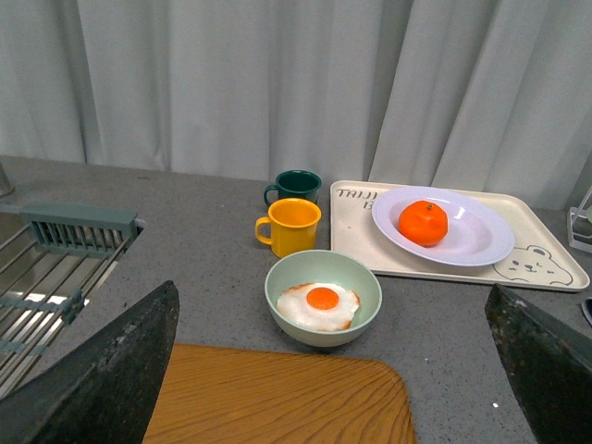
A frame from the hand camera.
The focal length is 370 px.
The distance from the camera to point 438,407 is 36.8 centimetres.
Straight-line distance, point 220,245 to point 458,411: 38.4 centimetres.
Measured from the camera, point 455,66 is 61.5 centimetres away.
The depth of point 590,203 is 69.5 centimetres.
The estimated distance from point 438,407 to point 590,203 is 57.7 centimetres.
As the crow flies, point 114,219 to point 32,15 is 38.1 centimetres.
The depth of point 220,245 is 57.8 centimetres.
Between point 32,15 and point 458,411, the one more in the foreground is point 458,411.
